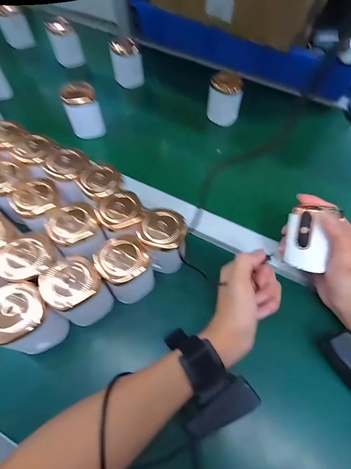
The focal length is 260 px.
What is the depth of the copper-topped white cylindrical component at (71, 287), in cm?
30.1
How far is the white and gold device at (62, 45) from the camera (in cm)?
59.3
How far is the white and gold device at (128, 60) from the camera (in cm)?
55.6
